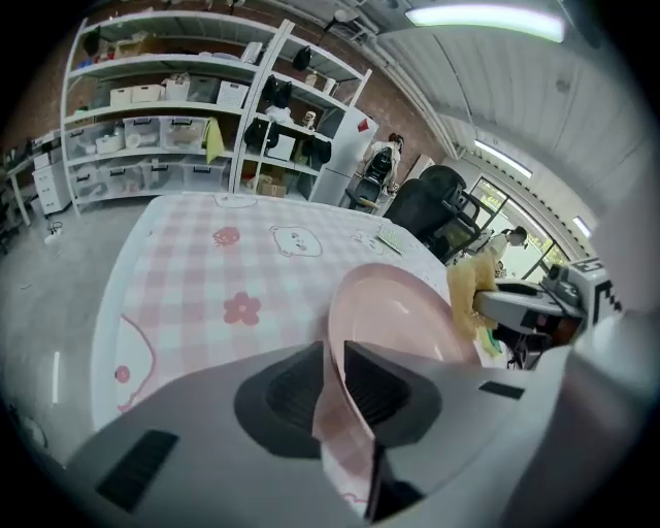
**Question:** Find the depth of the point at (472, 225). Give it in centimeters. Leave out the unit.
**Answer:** 84.8

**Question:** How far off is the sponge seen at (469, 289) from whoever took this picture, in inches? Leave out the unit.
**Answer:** 4.8

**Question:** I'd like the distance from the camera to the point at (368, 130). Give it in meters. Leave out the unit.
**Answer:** 1.572

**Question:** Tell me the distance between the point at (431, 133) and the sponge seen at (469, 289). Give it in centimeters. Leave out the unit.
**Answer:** 429.2

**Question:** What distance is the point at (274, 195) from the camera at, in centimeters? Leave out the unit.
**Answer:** 163.6

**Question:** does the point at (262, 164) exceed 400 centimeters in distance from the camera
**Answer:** No

